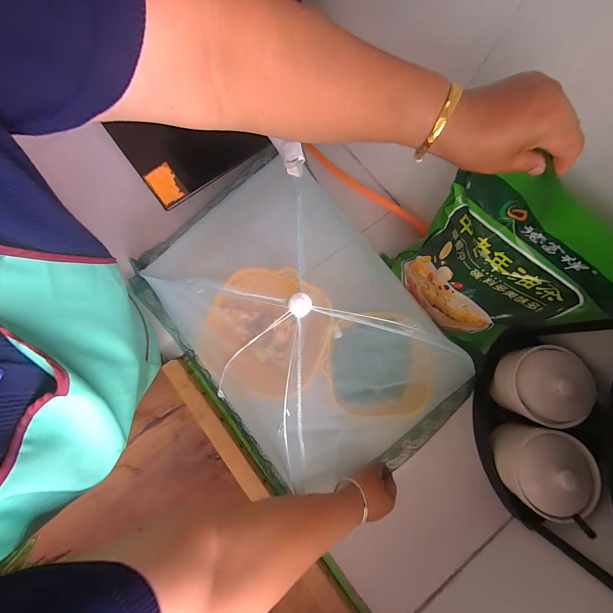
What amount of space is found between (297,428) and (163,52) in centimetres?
36.1

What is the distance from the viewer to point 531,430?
439 millimetres

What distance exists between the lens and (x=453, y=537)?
1.658ft

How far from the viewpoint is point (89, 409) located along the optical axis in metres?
0.20

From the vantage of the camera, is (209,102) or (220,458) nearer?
(209,102)

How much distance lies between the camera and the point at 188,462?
0.47 meters

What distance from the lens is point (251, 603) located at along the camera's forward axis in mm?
239

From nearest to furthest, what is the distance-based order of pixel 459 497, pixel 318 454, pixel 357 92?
pixel 357 92, pixel 318 454, pixel 459 497

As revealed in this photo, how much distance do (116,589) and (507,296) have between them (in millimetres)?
505

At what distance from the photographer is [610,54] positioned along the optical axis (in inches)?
12.86

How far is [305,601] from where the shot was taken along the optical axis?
1.412 feet

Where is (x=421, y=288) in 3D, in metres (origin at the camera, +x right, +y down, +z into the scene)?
(0.209, -0.034, 0.487)

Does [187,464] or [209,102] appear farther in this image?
[187,464]

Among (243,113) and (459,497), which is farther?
(459,497)

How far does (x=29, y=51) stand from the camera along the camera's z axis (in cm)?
14.9

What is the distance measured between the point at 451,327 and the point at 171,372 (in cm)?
52.3

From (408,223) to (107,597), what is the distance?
63.3cm

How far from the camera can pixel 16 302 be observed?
16.4 cm

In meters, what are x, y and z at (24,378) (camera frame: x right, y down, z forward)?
(-0.179, 0.046, 0.169)

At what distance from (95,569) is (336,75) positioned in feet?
1.29

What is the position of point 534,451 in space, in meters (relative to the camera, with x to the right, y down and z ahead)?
(0.365, 0.232, 0.428)

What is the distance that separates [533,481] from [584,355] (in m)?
0.21

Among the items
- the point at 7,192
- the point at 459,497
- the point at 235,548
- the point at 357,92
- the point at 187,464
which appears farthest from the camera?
the point at 459,497
